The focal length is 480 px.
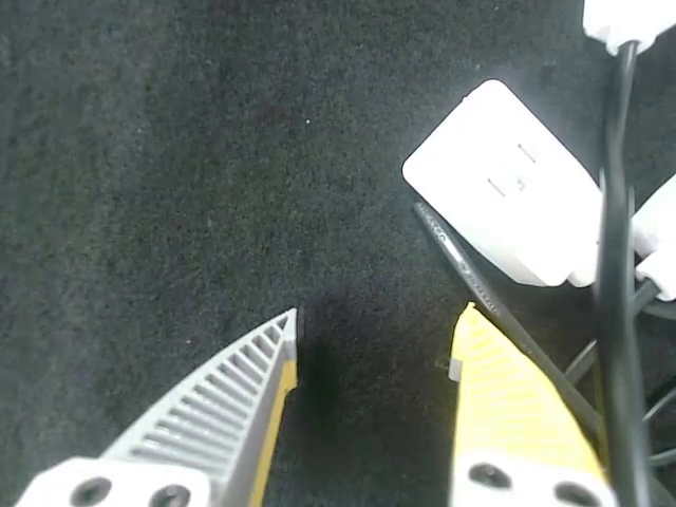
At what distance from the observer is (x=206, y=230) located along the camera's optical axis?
0.131m

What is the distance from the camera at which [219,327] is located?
0.129 metres

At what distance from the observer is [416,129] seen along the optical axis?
13.6cm

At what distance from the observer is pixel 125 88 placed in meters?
0.134

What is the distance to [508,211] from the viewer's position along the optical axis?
0.117m

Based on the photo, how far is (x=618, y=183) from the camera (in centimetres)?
12.9

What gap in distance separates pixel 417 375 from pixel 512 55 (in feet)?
0.312

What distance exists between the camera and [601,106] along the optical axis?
139 millimetres

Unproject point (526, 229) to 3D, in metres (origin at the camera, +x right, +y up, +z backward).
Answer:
(0.048, 0.004, -0.117)

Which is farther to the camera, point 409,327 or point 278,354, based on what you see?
point 409,327

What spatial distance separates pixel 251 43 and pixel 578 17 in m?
0.096

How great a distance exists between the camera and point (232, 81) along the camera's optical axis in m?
0.135

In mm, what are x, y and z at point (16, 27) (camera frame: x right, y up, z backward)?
(-87, 62, -135)

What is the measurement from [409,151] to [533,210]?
0.037 meters

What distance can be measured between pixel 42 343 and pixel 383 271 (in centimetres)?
9.3

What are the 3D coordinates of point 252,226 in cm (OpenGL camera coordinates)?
(-2.0, 0.6, -13.2)

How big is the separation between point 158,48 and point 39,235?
0.061 meters

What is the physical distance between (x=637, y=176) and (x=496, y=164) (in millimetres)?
51

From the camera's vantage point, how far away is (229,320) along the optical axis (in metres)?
0.129

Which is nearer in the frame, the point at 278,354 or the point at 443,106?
the point at 278,354
